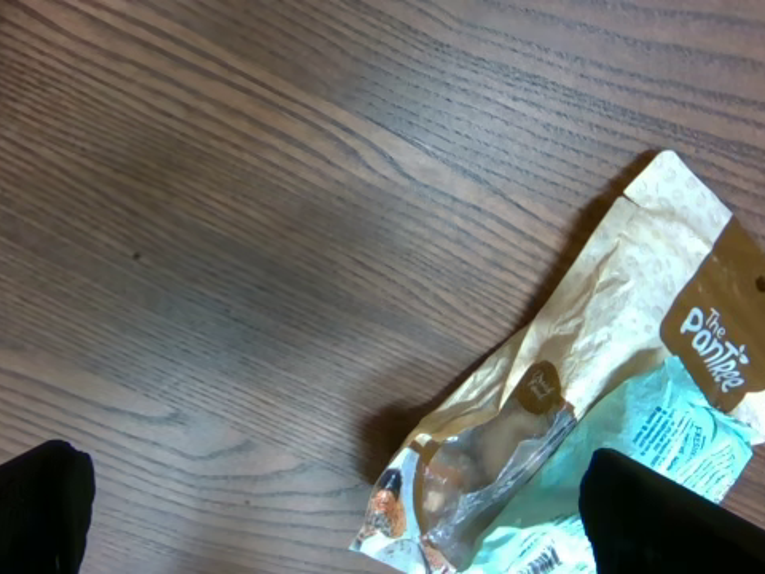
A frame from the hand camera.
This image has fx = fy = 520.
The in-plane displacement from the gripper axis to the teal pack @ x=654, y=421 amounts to 12.6 centimetres right and 6.2 centimetres down.
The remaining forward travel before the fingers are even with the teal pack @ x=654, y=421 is 8.5 centimetres.
